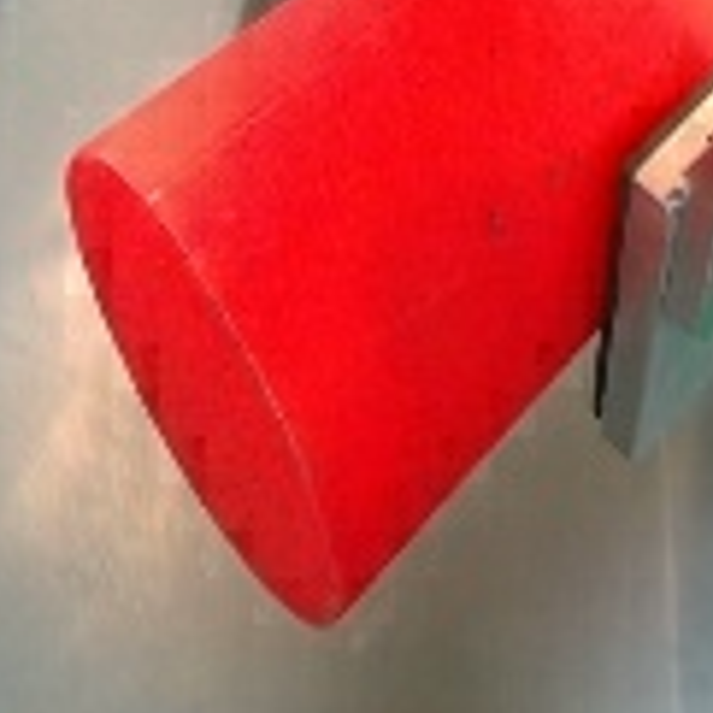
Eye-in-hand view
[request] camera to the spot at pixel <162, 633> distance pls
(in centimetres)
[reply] 22.7
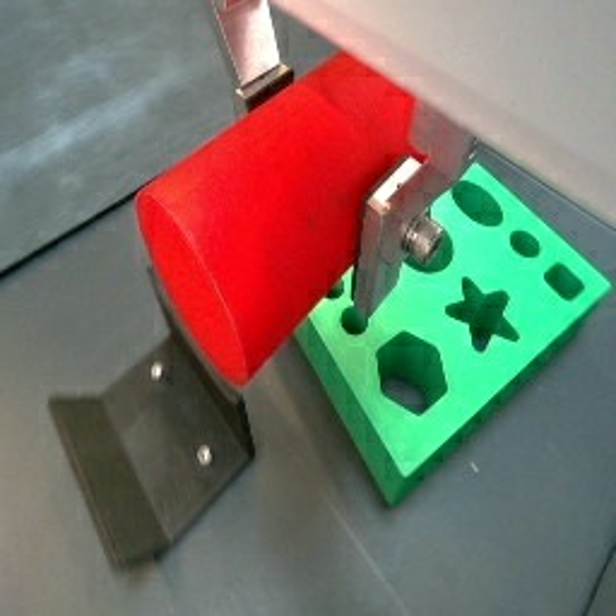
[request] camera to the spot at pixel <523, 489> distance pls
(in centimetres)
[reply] 28.4
